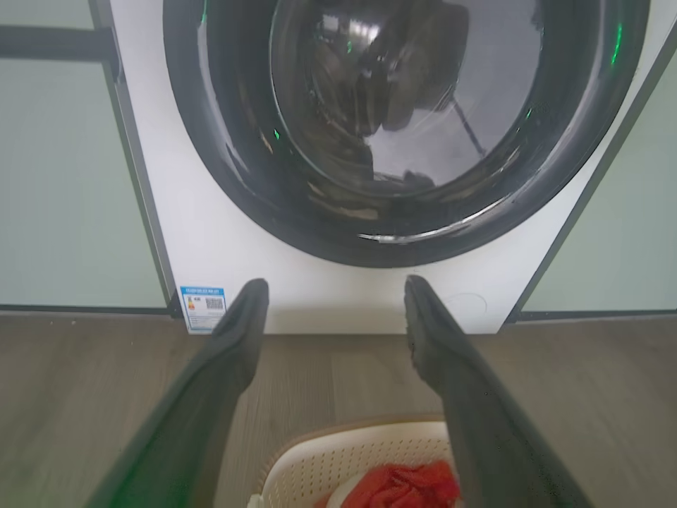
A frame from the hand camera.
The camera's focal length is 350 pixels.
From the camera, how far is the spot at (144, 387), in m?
0.563 m
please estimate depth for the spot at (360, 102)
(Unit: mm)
399 mm
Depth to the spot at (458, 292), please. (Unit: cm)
60.7 cm
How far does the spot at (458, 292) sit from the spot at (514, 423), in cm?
57.6 cm
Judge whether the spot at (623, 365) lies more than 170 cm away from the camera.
nope
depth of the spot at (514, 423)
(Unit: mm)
61 mm
